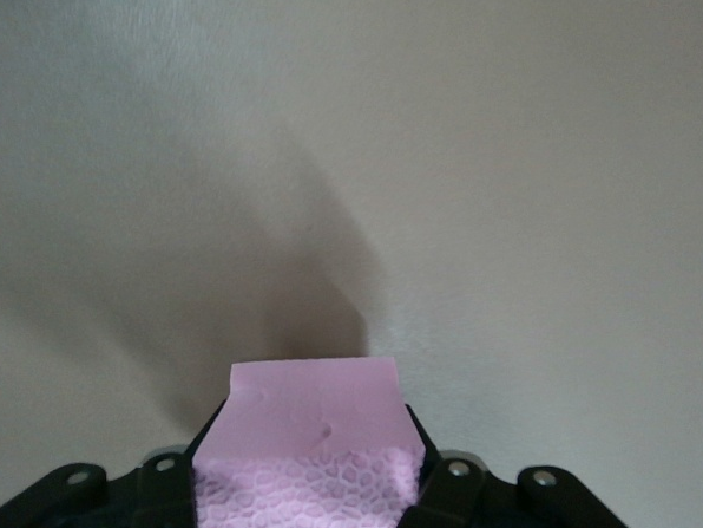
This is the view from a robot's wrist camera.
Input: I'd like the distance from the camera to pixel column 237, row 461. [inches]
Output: I'd say 4.7 in.
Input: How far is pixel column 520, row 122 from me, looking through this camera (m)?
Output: Estimated at 0.184 m.
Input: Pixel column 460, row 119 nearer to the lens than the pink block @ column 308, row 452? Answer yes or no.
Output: no
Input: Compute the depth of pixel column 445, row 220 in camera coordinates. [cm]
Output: Depth: 18.6 cm.
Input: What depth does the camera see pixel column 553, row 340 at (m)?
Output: It's 0.204 m away.
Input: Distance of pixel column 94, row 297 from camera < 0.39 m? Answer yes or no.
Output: yes
